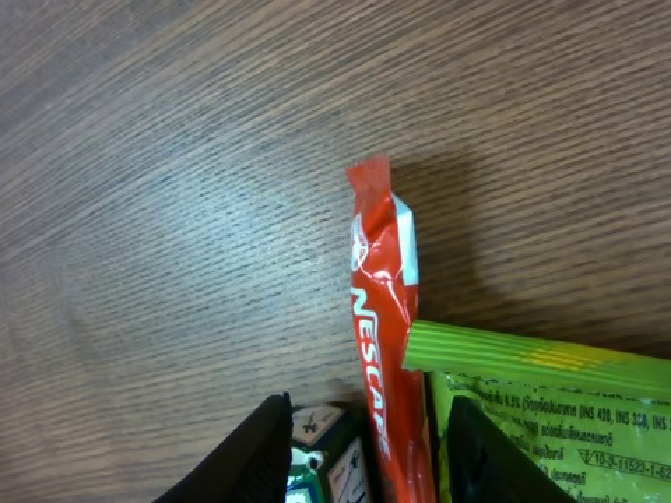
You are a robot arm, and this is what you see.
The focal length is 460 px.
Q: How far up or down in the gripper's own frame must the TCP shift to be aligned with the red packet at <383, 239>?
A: 3.1 cm up
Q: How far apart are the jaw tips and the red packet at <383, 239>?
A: roughly 3.8 cm
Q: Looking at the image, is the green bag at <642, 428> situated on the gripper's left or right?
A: right
